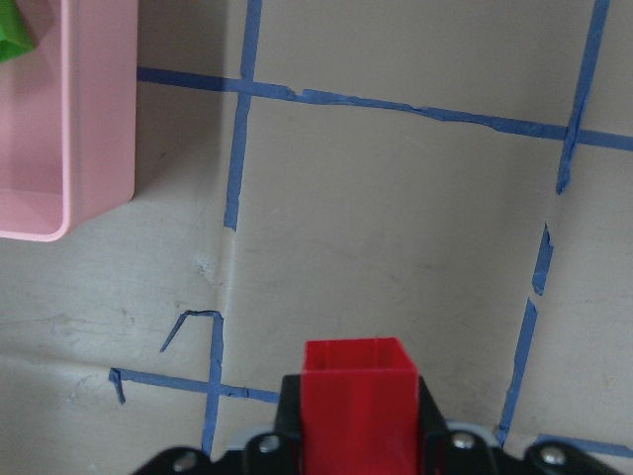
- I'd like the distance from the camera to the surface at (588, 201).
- It's about 334 mm away.
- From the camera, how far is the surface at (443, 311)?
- It's about 355 mm away.
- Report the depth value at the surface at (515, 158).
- It's roughly 331 mm from the lens.
